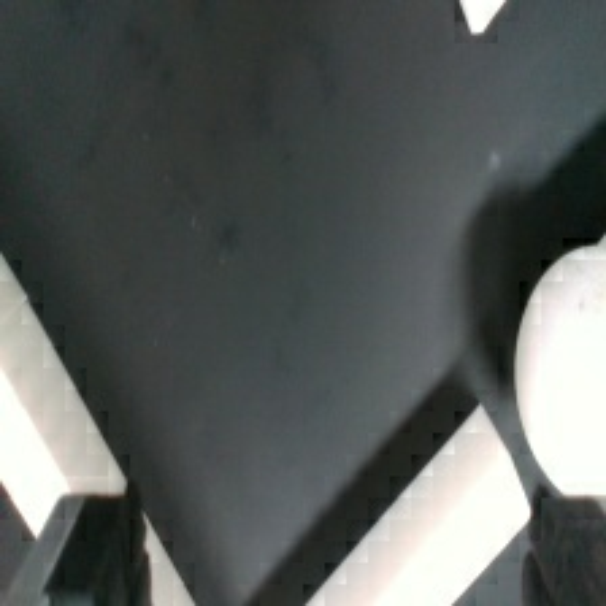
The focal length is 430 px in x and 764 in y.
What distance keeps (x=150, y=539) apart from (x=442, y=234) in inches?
6.37

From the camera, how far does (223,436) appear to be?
20.7 cm

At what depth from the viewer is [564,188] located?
0.639 ft

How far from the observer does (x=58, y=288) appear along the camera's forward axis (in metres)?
0.192

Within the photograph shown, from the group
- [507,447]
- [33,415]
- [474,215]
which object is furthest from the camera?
[507,447]

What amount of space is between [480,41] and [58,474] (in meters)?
0.202

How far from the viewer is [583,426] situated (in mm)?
164

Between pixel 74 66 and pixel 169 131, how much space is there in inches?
1.57

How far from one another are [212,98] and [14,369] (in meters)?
0.100

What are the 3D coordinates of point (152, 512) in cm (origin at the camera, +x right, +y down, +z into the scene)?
(-7.6, 6.0, 21.2)

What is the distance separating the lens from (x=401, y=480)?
216 mm

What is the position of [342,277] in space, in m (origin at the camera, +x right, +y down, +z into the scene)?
(0.016, -0.005, 0.197)

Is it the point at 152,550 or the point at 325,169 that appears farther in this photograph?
the point at 152,550

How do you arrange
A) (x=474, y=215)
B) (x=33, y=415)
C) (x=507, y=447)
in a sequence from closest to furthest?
(x=33, y=415), (x=474, y=215), (x=507, y=447)

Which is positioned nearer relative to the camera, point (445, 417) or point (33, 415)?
point (33, 415)

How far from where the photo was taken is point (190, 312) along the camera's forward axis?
0.645 feet

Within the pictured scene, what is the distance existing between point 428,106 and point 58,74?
15.6cm

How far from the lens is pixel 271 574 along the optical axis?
0.726ft

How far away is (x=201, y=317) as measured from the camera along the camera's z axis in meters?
0.197

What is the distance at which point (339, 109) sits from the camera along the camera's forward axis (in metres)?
0.185

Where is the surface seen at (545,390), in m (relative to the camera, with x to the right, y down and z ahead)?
(0.094, 0.021, 0.169)

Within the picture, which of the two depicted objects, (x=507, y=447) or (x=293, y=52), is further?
(x=507, y=447)

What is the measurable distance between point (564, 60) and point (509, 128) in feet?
0.089
